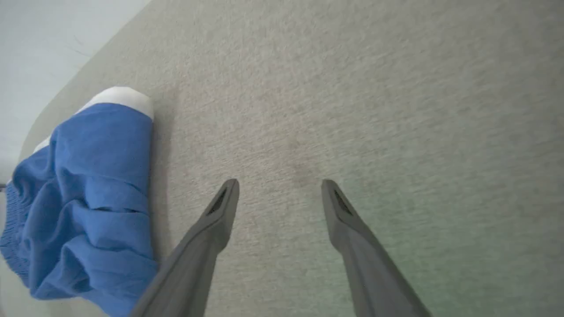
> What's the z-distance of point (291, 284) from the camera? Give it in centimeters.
11.7 cm
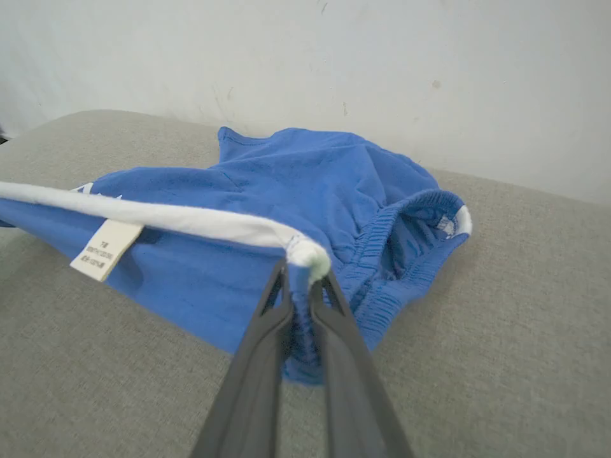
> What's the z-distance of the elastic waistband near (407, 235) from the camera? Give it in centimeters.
20.8 cm
